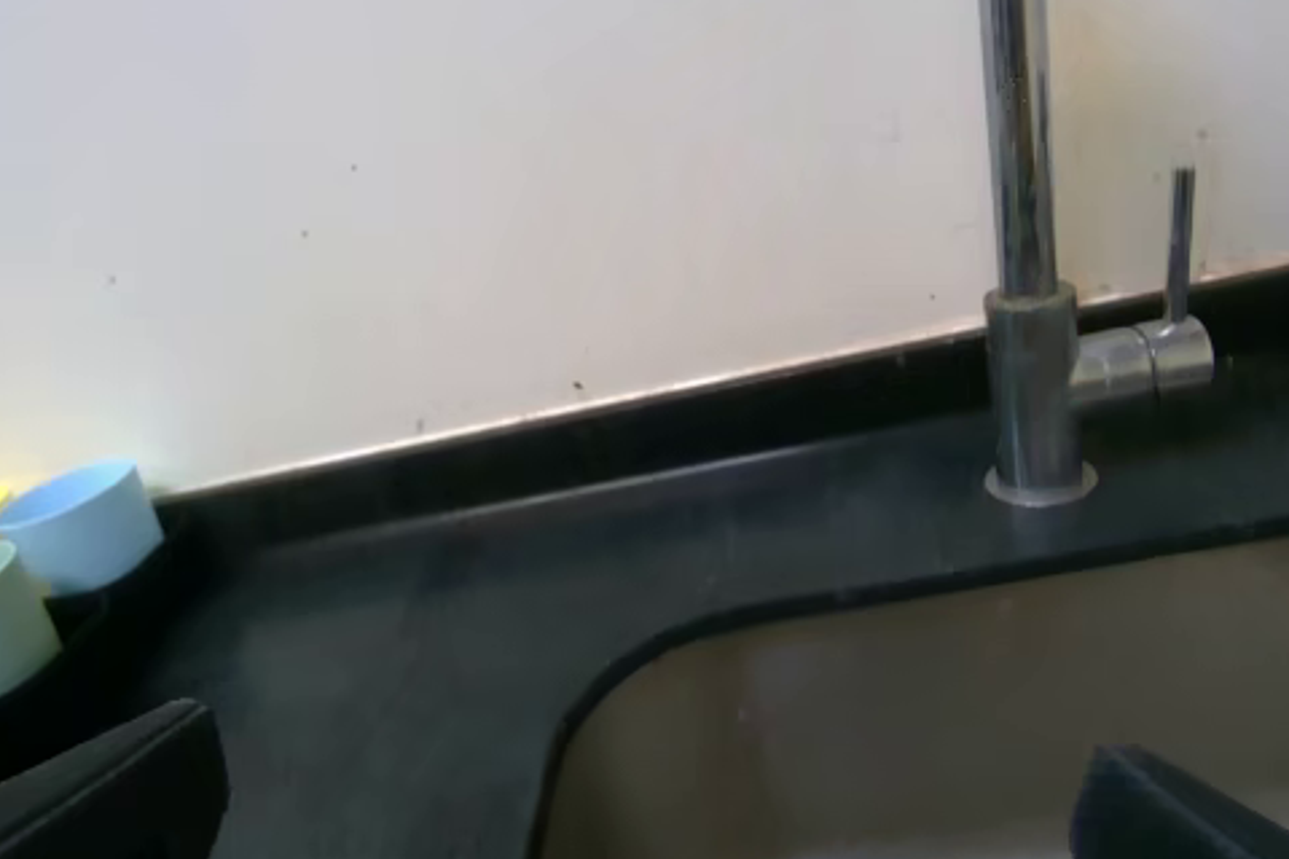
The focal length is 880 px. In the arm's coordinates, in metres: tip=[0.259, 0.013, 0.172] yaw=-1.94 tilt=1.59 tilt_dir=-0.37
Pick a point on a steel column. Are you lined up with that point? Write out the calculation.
Steel column: pixel (1027, 240)
Spot straight below the gripper: below the picture
Error right in the picture ~ 0.138 m
Error up in the picture ~ 0.285 m
Picture right, in the arm's axes = (cos(yaw), sin(yaw)) = (cos(-1.94), sin(-1.94)) = (-0.361, -0.933)
Picture up, in the arm's axes = (-sin(yaw), cos(yaw)) = (0.933, -0.361)
Move = error right * picture right + error up * picture up = 0.138 * (-0.361, -0.933) + 0.285 * (0.933, -0.361) = (0.216, -0.232) m
Target = tip + move = (0.259, 0.013) + (0.216, -0.232) = (0.475, -0.219) m
Distance to move = sqrt(0.216**2 + (-0.232)**2) = 0.317 m
Lined up (within 0.02 m)? 0.317 >= 0.02, so no
